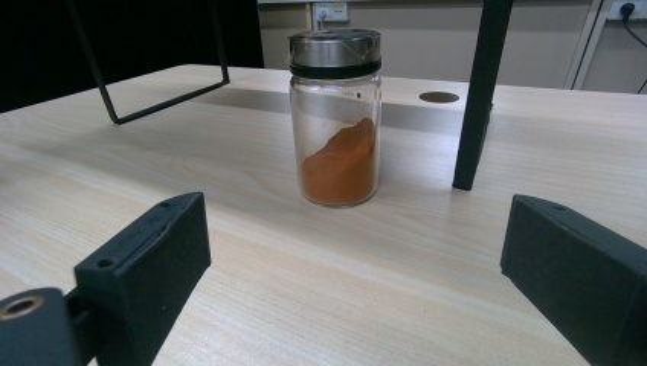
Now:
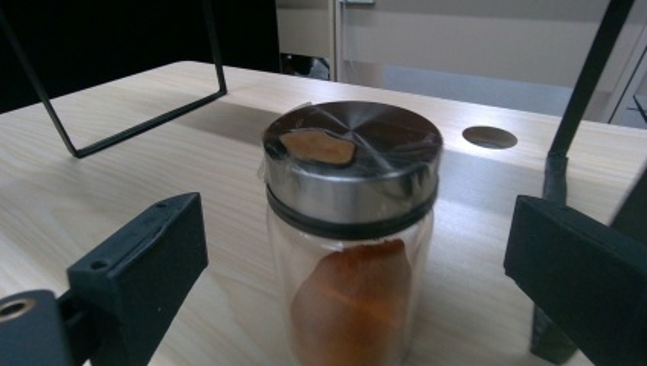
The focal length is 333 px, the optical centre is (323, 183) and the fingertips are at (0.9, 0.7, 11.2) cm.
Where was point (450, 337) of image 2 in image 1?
[402, 185]
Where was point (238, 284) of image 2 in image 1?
[262, 174]
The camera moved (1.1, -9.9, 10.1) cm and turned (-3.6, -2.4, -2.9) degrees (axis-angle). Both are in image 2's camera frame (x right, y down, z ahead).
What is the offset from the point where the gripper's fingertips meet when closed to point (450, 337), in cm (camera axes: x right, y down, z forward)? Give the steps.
Same point in image 1: (402, 185)
Lens distortion: small
Corrected for the turn = (402, 185) rotated by (3.6, 2.4, 2.9) degrees = (417, 168)
Disparity in y = 168 - 337 = -169 px
Pixels from centre = 168 - 183 = -15 px
Depth = (focal length * move down - pixels from centre * move ahead) / disparity = (333 * (-9.9) - (-15) * 10.1) / (-169) = (-3296.7 - (-151.5)) / (-169) = -3145.2 / (-169) = 18.6 cm
Right of the camera = (x - centre x) * depth / focal length = (450 - 323) * 18.6 / 333 = 7.1 cm
Down from the camera = (y - centre y) * depth / focal length = (337 - 183) * 18.6 / 333 = 8.6 cm
From the fingertips = (right, down, depth) - fingertips = (7.1, 8.6, 18.6) - (0.9, 0.7, 11.2) = (6.2, 7.9, 7.4) cm
Between the fingers? no
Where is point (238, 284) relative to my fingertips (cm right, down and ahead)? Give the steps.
Same point in image 1: (262, 174)
Lens distortion: small
Corrected for the turn = (262, 174) rotated by (3.6, 2.4, 2.9) degrees = (277, 150)
Disparity in y = 150 - 284 = -134 px
Pixels from centre = 150 - 183 = -33 px
Depth = (focal length * move down - pixels from centre * move ahead) / disparity = (333 * (-9.9) - (-33) * 10.1) / (-134) = (-3296.7 - (-333.3)) / (-134) = -2963.4 / (-134) = 22.1 cm
Right of the camera = (x - centre x) * depth / focal length = (238 - 323) * 22.1 / 333 = -5.6 cm
Down from the camera = (y - centre y) * depth / focal length = (284 - 183) * 22.1 / 333 = 6.7 cm
From the fingertips = (right, down, depth) - fingertips = (-5.6, 6.7, 22.1) - (0.9, 0.7, 11.2) = (-6.5, 6.0, 10.9) cm
Between the fingers? no
